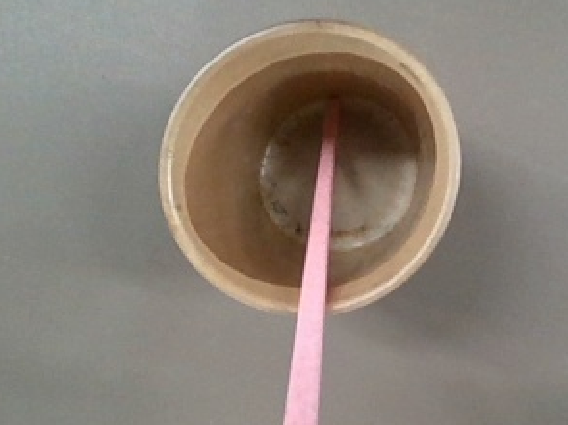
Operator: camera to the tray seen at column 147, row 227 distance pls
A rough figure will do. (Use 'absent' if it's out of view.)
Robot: absent
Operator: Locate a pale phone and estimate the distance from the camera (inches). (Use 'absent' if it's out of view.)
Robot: absent
